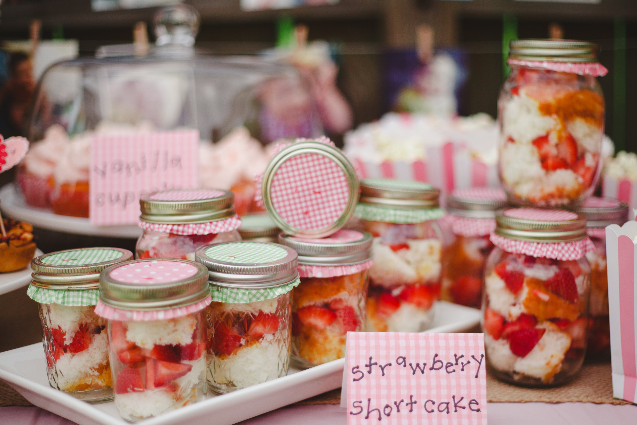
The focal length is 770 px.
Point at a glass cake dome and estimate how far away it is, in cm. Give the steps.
Location: (160, 105)
Opposite edges: (28, 131), (308, 90)
Size in the image = √((308 - 28)² + (131 - 90)²) = 283 px
Real size ≈ 29.9 cm
Distance from the camera = focal length · real size / size in the image = 770 · 29.9 / 283 = 81.4 cm
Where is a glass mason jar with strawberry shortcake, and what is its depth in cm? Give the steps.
Location: (537, 295)
Opposite edges: (534, 385), (541, 209)
Size in the image = √((541 - 534)² + (385 - 209)²) = 176 px
Real size ≈ 13.6 cm
Distance from the camera = focal length · real size / size in the image = 770 · 13.6 / 176 = 59.5 cm
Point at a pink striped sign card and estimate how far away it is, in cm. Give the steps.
Location: (415, 391)
Opposite edges: (344, 385), (486, 398)
Size in the image = √((486 - 344)² + (398 - 385)²) = 143 px
Real size ≈ 9.8 cm
Distance from the camera = focal length · real size / size in the image = 770 · 9.8 / 143 = 52.8 cm
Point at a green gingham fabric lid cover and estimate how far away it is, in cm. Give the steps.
Location: (73, 267)
Opposite edges: (27, 293), (128, 251)
Size in the image = √((128 - 27)² + (293 - 251)²) = 109 px
Real size ≈ 7.5 cm
Distance from the camera = focal length · real size / size in the image = 770 · 7.5 / 109 = 53.0 cm
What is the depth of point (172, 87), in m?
0.82
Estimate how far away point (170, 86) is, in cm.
82.2
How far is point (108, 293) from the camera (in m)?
0.48
